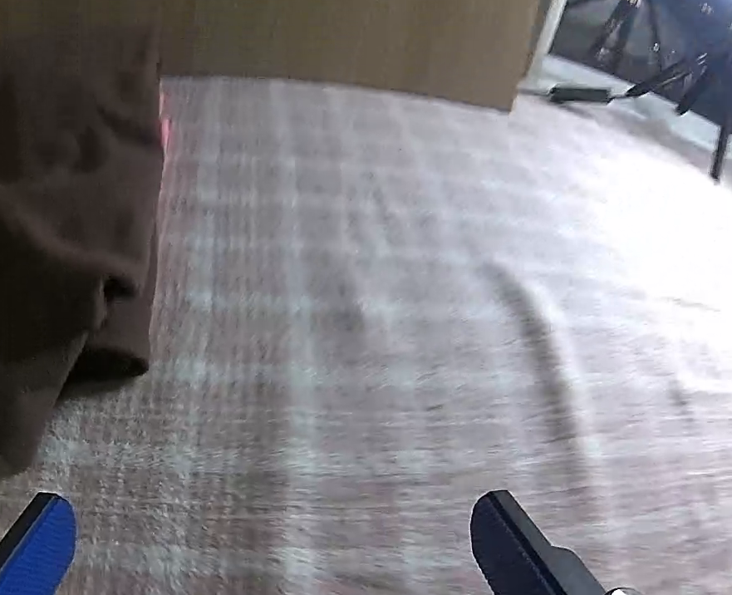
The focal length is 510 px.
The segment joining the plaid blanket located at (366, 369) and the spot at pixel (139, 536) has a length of twelve centimetres.
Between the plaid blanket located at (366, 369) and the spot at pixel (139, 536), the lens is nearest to the spot at pixel (139, 536).
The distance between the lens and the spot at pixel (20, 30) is thirty-six centimetres.
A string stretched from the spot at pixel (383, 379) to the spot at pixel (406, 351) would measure two centimetres.
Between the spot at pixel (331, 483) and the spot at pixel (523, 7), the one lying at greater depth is the spot at pixel (523, 7).
